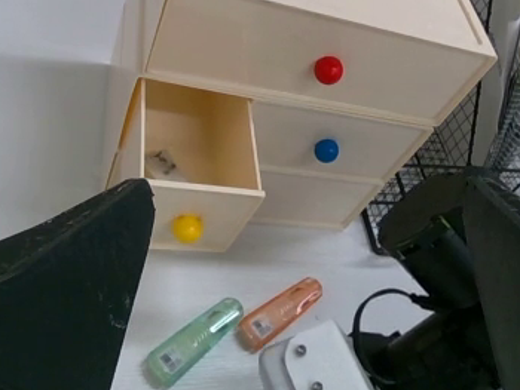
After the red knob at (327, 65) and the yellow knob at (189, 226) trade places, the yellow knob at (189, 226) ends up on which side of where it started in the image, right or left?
right
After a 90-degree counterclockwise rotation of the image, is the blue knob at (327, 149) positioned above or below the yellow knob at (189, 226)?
above
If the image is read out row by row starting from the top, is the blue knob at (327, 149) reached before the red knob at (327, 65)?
no
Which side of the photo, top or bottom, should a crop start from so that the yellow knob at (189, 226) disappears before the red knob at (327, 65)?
bottom
